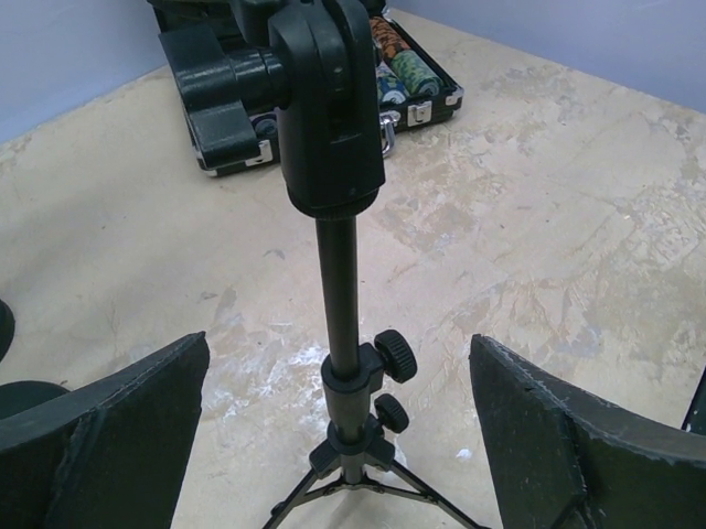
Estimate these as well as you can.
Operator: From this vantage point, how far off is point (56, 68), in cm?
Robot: 57.7 cm
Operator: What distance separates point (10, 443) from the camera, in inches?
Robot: 2.7 in
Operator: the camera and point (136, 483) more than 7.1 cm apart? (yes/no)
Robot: yes
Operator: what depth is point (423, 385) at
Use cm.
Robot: 34.7 cm
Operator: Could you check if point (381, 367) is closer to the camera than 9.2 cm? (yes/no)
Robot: no
